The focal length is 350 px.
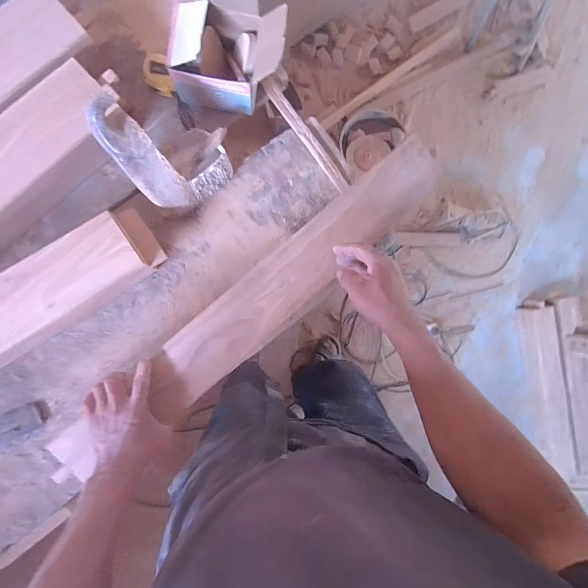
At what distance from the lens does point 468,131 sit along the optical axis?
1.46 m

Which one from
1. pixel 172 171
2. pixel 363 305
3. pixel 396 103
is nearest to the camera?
pixel 363 305

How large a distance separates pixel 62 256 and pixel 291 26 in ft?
3.99

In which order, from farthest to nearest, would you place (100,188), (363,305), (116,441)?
(100,188) > (116,441) > (363,305)

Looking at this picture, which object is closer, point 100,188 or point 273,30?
point 273,30

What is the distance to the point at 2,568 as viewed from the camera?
1.968 ft

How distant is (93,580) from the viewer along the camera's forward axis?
0.38m

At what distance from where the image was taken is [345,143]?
1361 millimetres

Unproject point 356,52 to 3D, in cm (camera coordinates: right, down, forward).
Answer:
(24.7, -95.0, 137.1)

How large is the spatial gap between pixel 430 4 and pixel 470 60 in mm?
277

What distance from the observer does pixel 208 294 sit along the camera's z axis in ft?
2.17

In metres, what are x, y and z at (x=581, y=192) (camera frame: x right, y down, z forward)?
(1.271, -0.449, 1.543)

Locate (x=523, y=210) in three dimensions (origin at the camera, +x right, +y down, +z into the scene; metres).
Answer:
(1.005, -0.365, 1.526)

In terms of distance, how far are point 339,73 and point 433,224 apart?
0.72 metres

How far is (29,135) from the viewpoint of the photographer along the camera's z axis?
20.49 inches

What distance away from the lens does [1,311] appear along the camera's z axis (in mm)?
511

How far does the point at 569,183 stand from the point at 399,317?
157.7 cm

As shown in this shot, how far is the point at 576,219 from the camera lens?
5.085 ft

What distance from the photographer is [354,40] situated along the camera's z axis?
53.42 inches

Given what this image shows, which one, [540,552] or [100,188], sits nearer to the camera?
[540,552]

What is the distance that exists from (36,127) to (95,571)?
0.59 m

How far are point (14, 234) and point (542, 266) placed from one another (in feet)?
6.20

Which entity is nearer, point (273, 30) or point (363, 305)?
point (363, 305)
